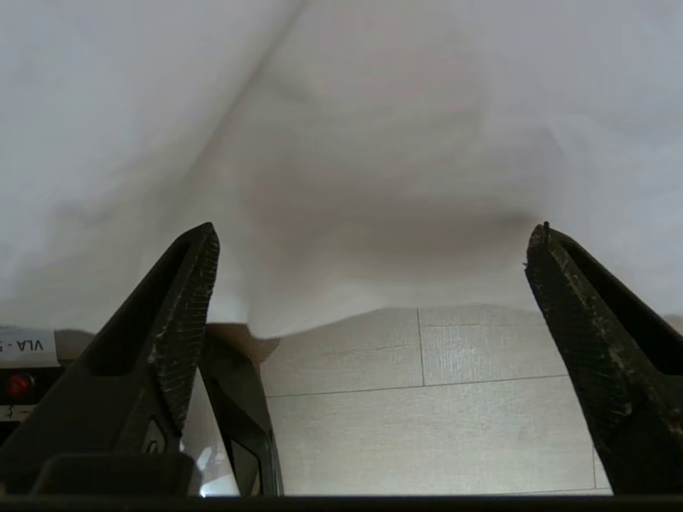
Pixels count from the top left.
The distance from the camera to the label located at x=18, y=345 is 58.5 centimetres.
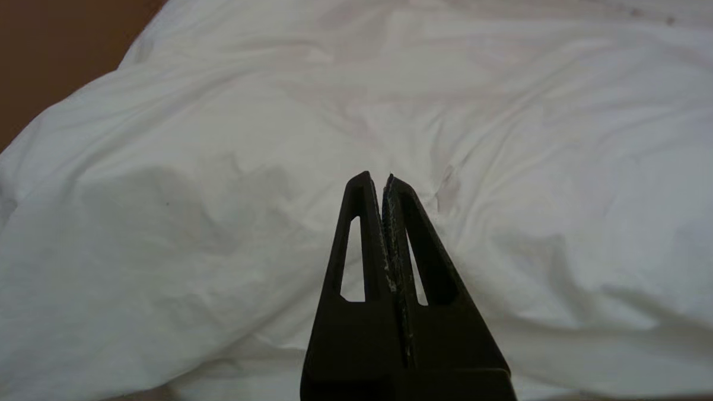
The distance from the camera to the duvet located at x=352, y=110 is 44.6 centimetres.
